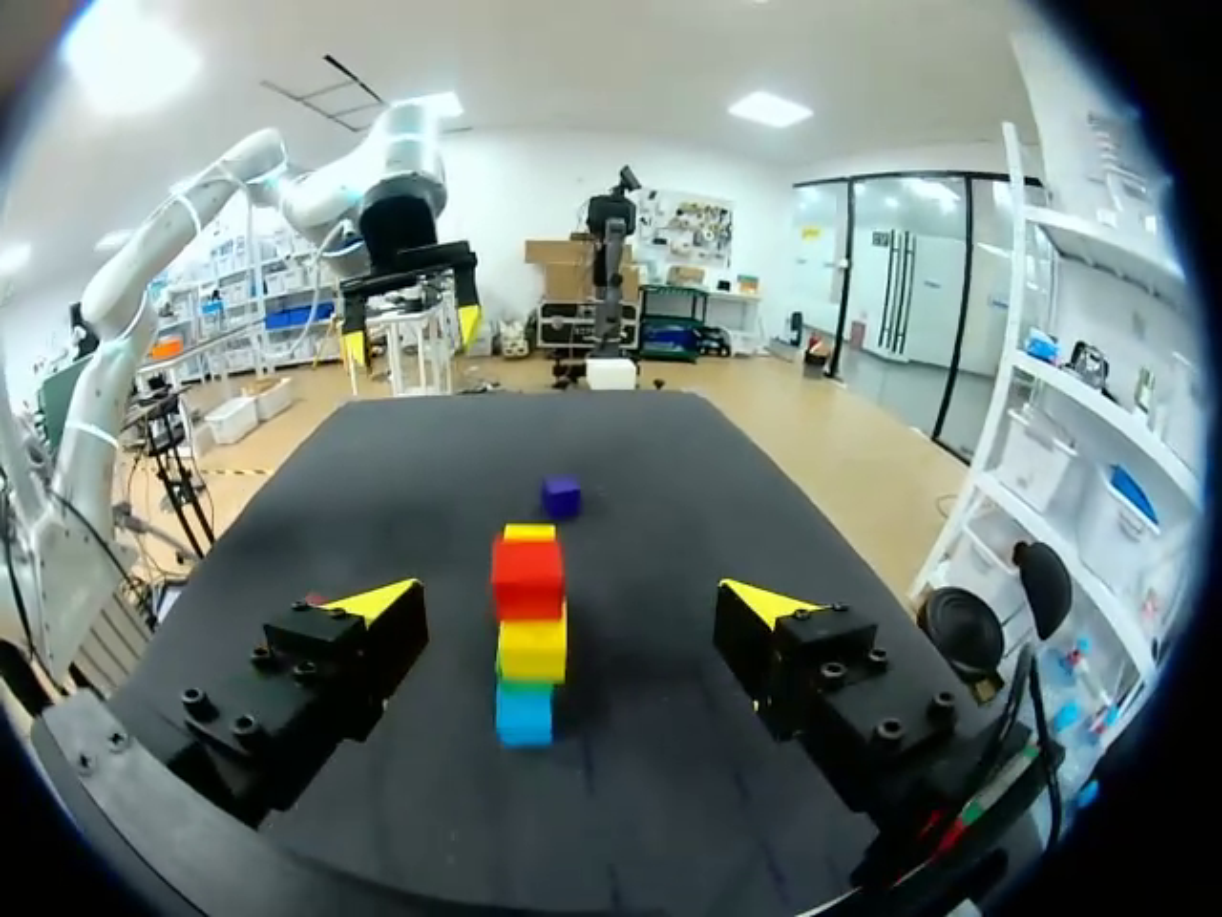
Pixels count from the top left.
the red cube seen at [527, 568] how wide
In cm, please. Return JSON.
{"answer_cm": 3.0}

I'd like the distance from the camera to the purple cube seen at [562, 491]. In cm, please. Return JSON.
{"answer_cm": 38.5}

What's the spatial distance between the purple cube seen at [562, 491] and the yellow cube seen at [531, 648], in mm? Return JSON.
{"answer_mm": 228}

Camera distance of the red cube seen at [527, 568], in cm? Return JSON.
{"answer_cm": 16.7}

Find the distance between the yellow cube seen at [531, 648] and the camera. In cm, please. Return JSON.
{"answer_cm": 16.1}

